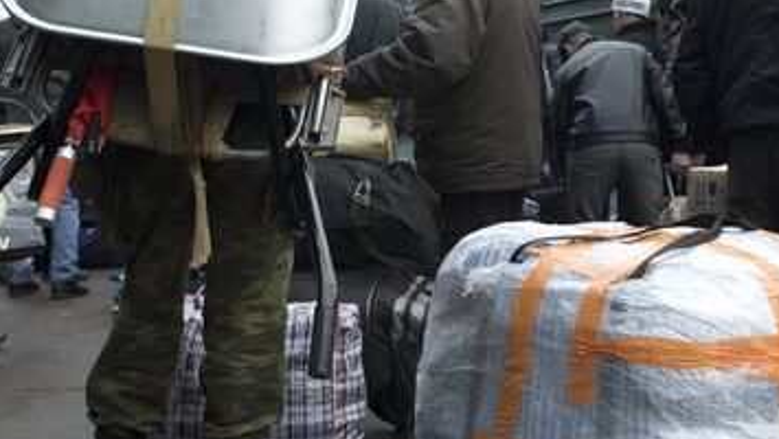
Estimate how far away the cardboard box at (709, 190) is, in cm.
367.2
